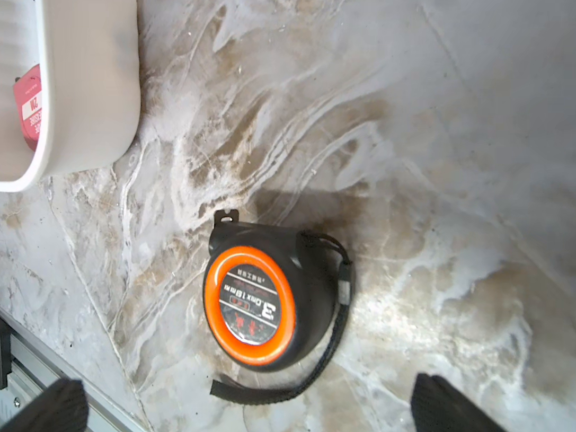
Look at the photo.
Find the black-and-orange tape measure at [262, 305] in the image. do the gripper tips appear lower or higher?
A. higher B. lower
B

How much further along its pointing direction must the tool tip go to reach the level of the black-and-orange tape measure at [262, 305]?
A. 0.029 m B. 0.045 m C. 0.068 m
B

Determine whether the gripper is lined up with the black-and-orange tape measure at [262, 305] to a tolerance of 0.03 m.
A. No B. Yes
B

